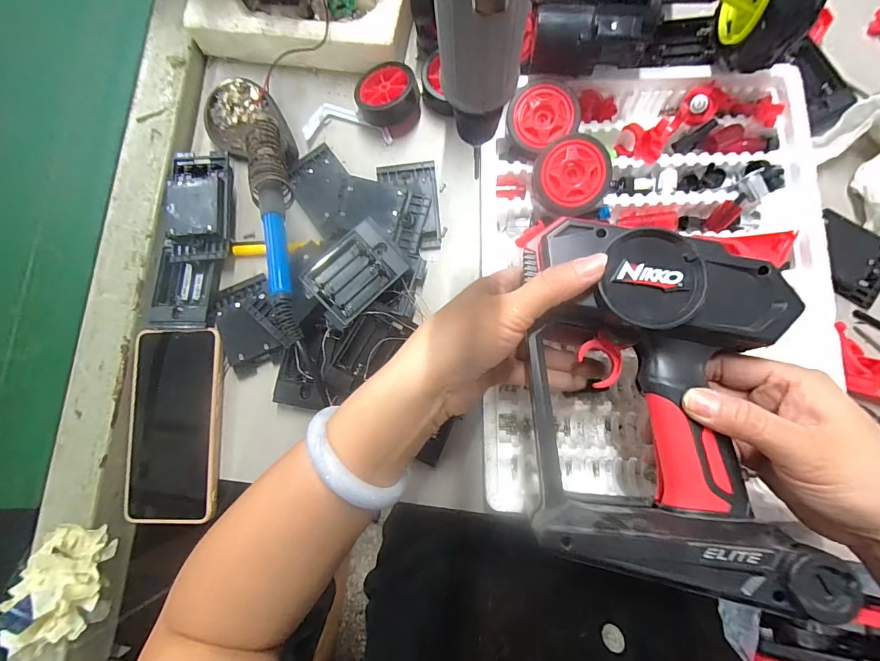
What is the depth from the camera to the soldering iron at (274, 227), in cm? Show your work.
Edge pixels: (260, 112), (288, 343)
True size across the view ≈ 16.6 cm
Size in the image = √((288 − 260)² + (343 − 112)²) = 233 px
Focal length ≈ 400 px
Distance = focal length × true size ÷ size in the image = 400 × 16.6 ÷ 233 = 28.5 cm
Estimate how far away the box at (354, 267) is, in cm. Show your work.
Edge pixels: (326, 316), (400, 249)
True size across the view ≈ 8.3 cm
Size in the image = √((400 − 326)² + (316 − 249)²) = 100 px
Distance = focal length × true size ÷ size in the image = 400 × 8.3 ÷ 100 = 33.2 cm
